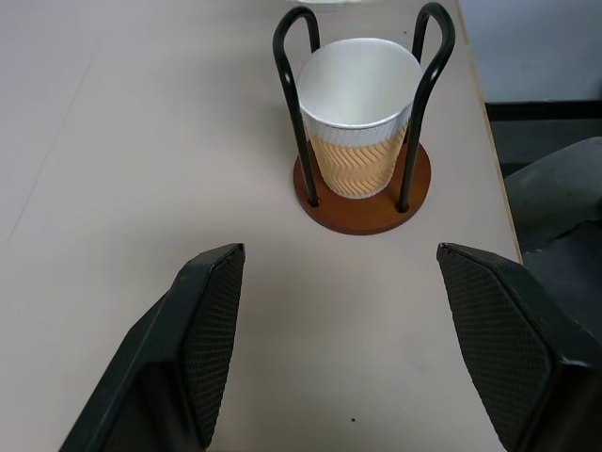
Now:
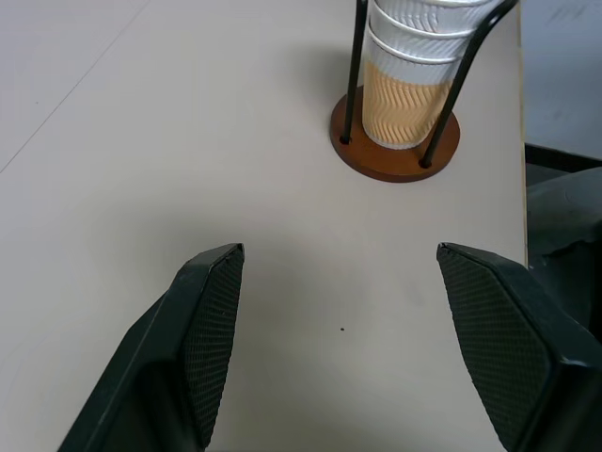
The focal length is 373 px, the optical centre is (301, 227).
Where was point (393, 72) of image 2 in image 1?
[340, 140]
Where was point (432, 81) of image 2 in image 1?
[382, 138]
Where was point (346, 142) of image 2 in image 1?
[315, 204]
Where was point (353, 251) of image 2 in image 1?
[346, 325]
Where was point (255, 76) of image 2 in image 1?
[209, 149]
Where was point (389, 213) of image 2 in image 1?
[376, 270]
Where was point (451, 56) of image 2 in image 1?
[396, 113]
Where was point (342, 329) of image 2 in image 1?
[352, 421]
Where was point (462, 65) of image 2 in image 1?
[410, 118]
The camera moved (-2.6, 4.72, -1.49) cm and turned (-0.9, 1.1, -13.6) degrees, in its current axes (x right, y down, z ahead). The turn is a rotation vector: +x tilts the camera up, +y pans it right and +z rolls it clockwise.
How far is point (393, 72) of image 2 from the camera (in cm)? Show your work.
In image 1: (340, 140)
Lens distortion: small
With the camera's turn undone = (340, 140) rotated by (0.9, -1.1, 13.6) degrees = (353, 145)
Parallax in y = 145 − 72 = 73 px
Pixels from centre = 145 − 227 = -82 px
Depth = (focal length × move down − pixels from centre × move ahead) / parallax = (373 × 4.72 − (-82) × (-1.49)) / 73 = (1760.56 − 122.18) / 73 = 1638.38 / 73 = 22.4 cm
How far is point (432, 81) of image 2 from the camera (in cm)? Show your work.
In image 1: (382, 138)
Lens distortion: small
With the camera's turn undone = (382, 138) rotated by (0.9, -1.1, 13.6) degrees = (394, 153)
Parallax in y = 153 − 81 = 72 px
Pixels from centre = 153 − 227 = -74 px
Depth = (focal length × move down − pixels from centre × move ahead) / parallax = (373 × 4.72 − (-74) × (-1.49)) / 72 = (1760.56 − 110.26) / 72 = 1650.3 / 72 = 22.9 cm
